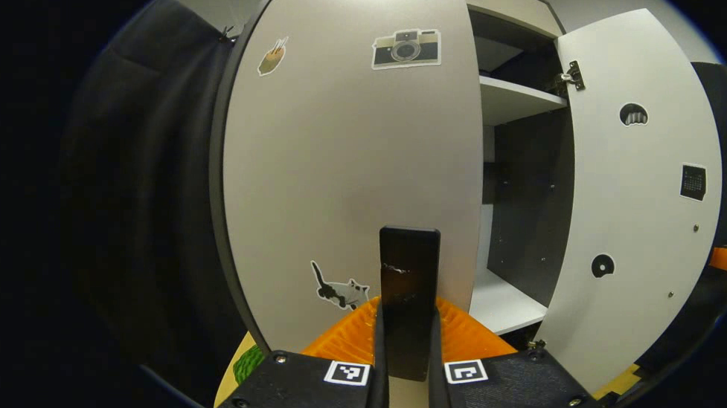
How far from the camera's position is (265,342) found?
26.2 cm

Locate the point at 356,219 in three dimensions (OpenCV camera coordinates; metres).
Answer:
(-0.005, 0.012, 0.158)

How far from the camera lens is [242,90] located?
199mm

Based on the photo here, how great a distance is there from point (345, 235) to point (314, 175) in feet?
0.17

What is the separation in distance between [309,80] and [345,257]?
0.15m

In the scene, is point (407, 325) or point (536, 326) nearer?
point (407, 325)

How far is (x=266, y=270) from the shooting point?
22.3cm

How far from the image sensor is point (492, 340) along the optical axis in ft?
0.24

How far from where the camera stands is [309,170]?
0.16m

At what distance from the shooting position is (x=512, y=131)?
41.7 cm

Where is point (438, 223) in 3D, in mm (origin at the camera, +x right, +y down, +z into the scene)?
(47, 14, 145)

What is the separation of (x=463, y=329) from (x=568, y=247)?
34.0cm

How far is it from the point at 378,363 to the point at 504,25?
0.49 m

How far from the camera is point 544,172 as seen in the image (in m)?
0.34

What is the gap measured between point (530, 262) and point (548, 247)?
68mm

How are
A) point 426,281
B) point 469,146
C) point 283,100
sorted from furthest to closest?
point 283,100 > point 469,146 > point 426,281

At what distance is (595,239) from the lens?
0.22 m

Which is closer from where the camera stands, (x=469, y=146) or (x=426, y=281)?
(x=426, y=281)

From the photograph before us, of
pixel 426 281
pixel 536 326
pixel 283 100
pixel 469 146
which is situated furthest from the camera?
pixel 536 326

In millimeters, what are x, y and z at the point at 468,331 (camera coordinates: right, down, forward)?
(45, 68, 87)

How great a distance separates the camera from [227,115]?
0.693 ft

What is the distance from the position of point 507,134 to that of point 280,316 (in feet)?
1.84

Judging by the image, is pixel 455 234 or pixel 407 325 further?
pixel 455 234
